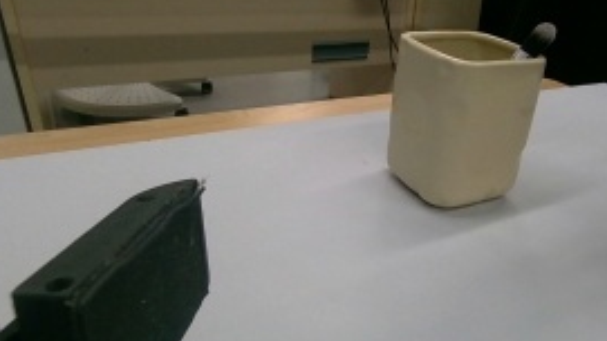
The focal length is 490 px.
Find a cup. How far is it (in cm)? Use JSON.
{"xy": [464, 93], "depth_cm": 29.8}
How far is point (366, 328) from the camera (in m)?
0.240
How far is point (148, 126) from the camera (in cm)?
46.9
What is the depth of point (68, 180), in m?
0.333
